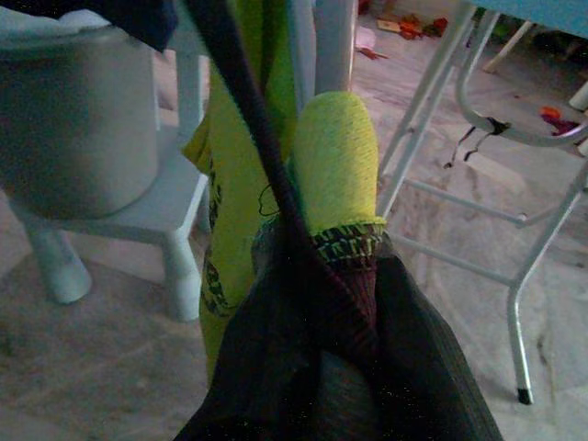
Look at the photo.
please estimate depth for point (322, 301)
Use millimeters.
approximately 61 millimeters
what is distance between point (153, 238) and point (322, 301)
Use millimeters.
approximately 630 millimeters
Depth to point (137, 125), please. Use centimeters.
approximately 57.4 centimeters
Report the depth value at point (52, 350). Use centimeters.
approximately 75.5 centimeters
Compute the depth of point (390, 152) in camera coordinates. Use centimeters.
approximately 89.7 centimeters
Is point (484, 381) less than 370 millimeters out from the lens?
no
